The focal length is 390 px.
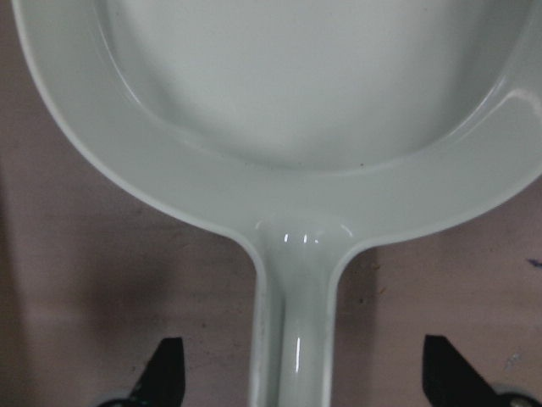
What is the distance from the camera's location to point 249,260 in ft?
0.71

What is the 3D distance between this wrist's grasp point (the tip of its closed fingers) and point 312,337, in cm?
2.4

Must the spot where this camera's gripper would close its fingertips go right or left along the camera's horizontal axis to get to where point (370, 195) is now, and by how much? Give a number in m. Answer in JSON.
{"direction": "right", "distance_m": 0.036}

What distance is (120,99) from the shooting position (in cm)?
18.3

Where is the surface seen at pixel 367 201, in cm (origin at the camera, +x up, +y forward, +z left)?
(0.1, 18.9, -4.6)

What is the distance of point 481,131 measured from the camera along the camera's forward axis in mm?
189

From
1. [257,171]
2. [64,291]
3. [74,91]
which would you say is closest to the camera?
[74,91]

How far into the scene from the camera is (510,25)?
0.18 m

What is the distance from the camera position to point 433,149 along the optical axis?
0.644ft

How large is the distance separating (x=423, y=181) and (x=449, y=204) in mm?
19

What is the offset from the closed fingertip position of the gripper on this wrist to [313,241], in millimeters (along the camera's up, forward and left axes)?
(41, 18, -7)

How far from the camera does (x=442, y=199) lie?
0.18 meters

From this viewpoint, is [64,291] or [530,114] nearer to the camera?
[530,114]

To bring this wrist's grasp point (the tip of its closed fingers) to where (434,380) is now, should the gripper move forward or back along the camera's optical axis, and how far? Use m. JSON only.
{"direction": "back", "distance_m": 0.025}

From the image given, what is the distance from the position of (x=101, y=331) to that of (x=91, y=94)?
13.7cm

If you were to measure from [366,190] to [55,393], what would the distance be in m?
0.22

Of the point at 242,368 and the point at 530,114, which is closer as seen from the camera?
the point at 530,114

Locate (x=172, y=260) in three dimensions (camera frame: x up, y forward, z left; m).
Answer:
(-0.031, 0.215, 0.055)

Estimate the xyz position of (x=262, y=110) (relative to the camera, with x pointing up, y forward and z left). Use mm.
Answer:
(46, 194, 5)

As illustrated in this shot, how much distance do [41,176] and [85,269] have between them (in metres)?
0.06

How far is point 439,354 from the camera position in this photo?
13.1 centimetres

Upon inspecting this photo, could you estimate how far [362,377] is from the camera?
9.11 inches

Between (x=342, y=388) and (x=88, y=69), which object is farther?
(x=342, y=388)

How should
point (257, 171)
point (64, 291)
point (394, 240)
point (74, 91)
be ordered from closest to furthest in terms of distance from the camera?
point (74, 91) → point (394, 240) → point (257, 171) → point (64, 291)

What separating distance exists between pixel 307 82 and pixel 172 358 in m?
0.14

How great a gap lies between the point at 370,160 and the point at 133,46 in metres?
0.13

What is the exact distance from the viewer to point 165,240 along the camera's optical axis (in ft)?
0.70
